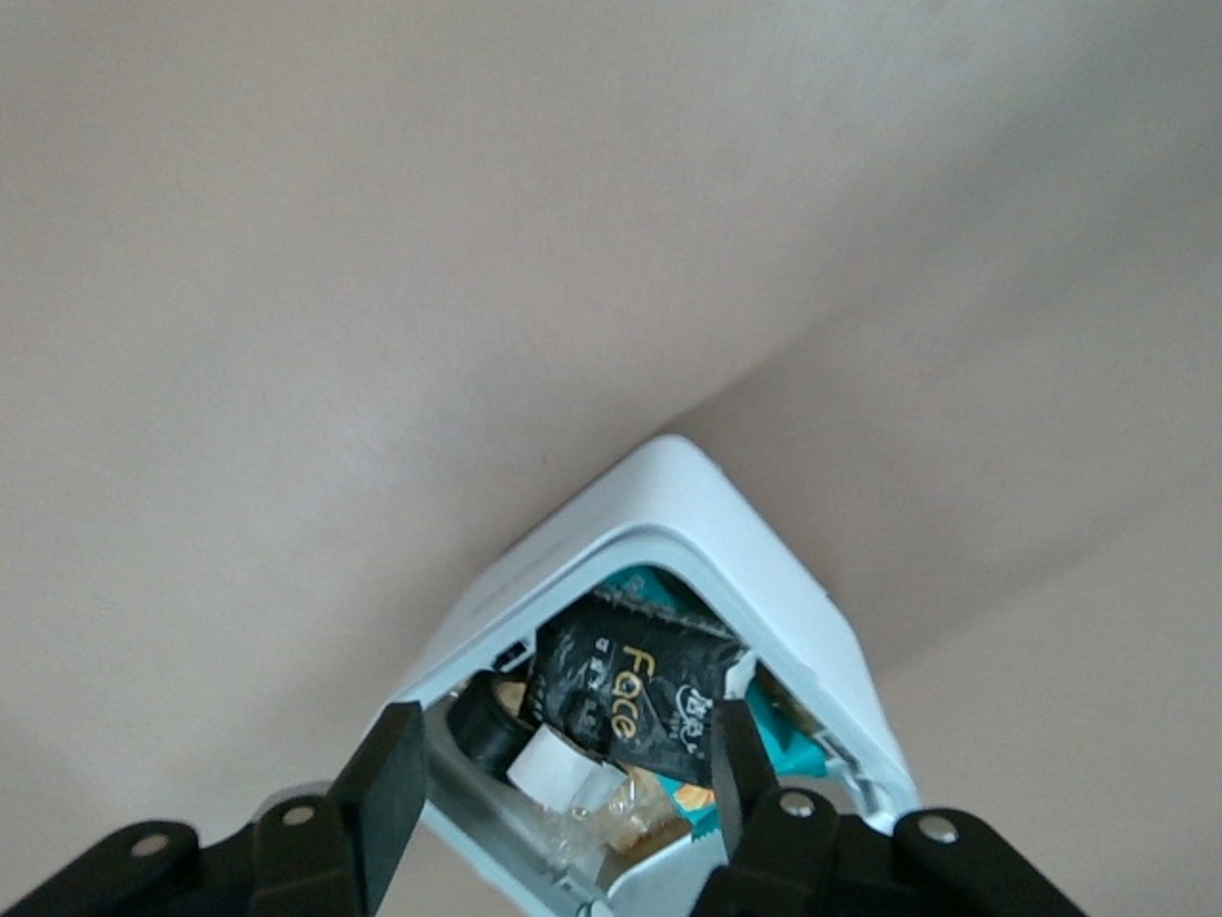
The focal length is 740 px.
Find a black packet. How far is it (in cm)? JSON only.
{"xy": [625, 679], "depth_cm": 23.1}
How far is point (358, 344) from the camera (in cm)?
33.1
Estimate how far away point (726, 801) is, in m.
0.13
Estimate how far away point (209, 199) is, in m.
0.32
